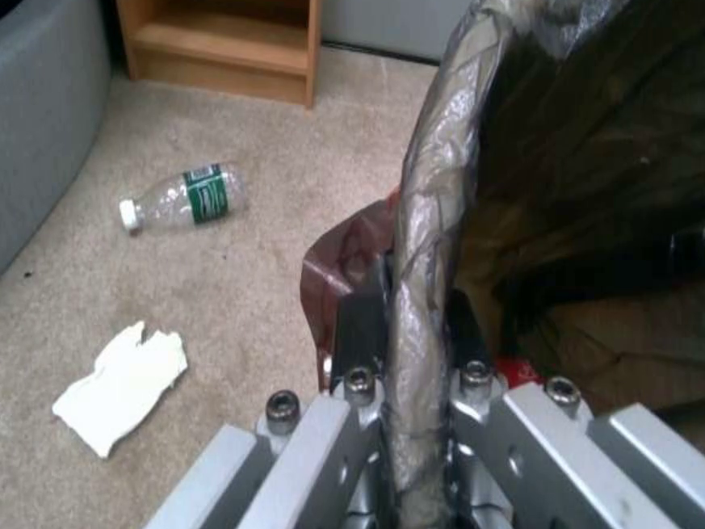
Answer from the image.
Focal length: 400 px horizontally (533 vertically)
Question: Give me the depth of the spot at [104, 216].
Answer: roughly 0.602 m

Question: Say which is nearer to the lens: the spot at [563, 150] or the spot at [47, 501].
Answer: the spot at [563, 150]

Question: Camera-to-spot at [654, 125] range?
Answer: roughly 0.150 m

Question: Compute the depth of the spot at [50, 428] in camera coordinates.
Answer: roughly 0.412 m

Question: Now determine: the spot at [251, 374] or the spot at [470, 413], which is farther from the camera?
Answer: the spot at [251, 374]

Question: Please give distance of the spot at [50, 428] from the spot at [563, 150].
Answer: roughly 0.495 m

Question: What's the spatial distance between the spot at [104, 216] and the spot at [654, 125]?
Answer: roughly 0.664 m

